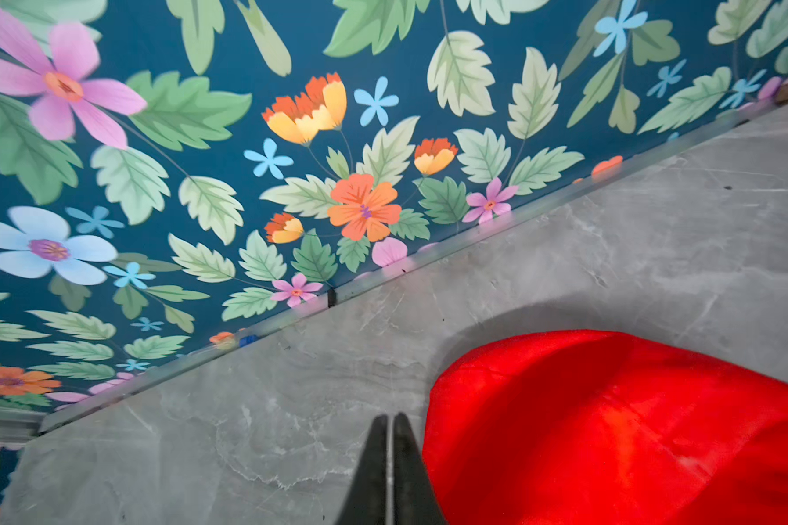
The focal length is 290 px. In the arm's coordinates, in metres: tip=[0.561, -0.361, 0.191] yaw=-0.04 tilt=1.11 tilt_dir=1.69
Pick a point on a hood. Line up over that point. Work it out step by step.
Hood: at (616, 431)
Going straight down, the gripper lands at: (459, 458)
Offset right in the image ≈ 0.087 m
Offset up in the image ≈ 0.007 m
Image right, in the arm's axes = (cos(yaw), sin(yaw)) = (cos(-0.04), sin(-0.04)) = (0.999, -0.040)
Image up, in the arm's axes = (-sin(yaw), cos(yaw)) = (0.040, 0.999)
Move = offset right × image right + offset up × image up = 0.087 × (0.999, -0.040) + 0.007 × (0.040, 0.999) = (0.087, 0.004) m
Goal = tip + move = (0.561, -0.361) + (0.087, 0.004) = (0.648, -0.357) m
Length of the move = √(0.087² + 0.004²) = 0.087 m
Lined up to begin with (within 0.02 m)? 0.087 ≥ 0.02, so no
